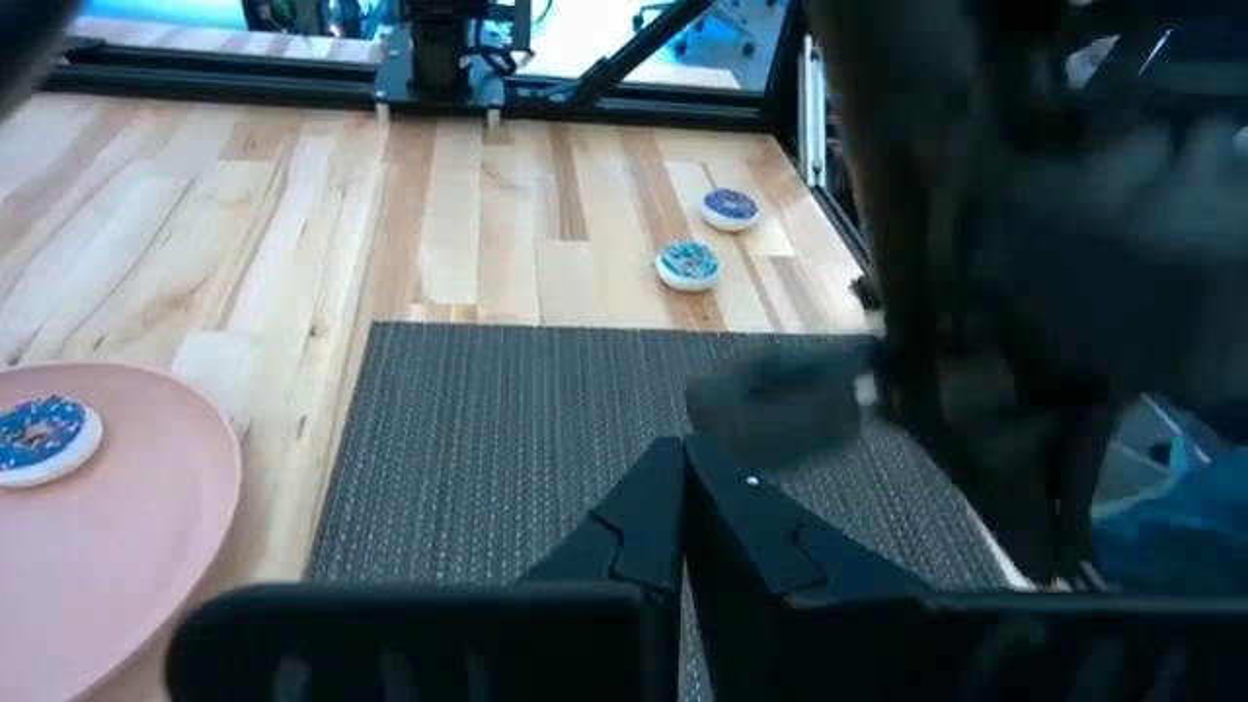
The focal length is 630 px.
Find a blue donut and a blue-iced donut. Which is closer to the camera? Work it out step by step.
Blue donut: at (41, 422), depth ≈ 30.7 cm
Blue-iced donut: at (730, 207), depth ≈ 55.3 cm
Compare the depths: 30.7 < 55.3
Closer: blue donut
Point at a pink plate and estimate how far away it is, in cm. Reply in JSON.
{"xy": [110, 533], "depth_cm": 28.6}
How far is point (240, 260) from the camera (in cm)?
44.1
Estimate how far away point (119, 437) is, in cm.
32.0
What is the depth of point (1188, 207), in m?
0.126
